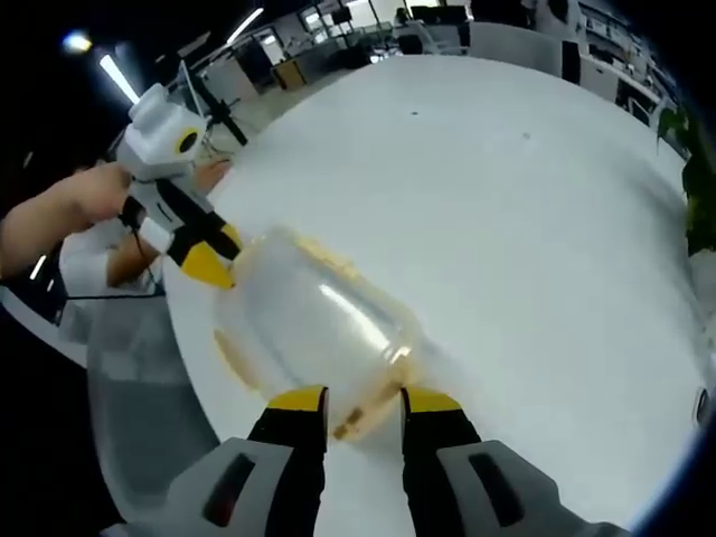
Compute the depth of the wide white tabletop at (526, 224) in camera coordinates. 20.5 cm
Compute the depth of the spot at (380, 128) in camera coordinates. 37.1 cm
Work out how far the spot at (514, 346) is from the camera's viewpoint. 16.4 cm
